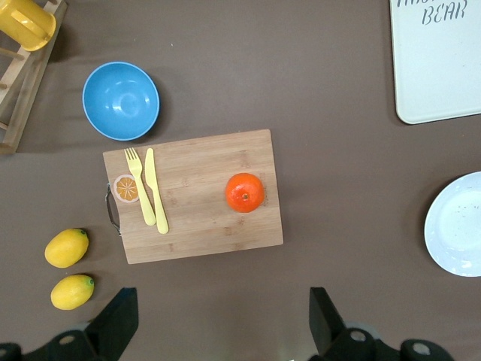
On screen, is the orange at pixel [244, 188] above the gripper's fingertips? yes
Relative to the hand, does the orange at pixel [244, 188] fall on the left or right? right
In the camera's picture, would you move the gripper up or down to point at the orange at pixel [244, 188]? up
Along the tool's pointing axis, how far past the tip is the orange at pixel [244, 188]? 36.0 centimetres
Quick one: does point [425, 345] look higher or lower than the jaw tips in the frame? lower
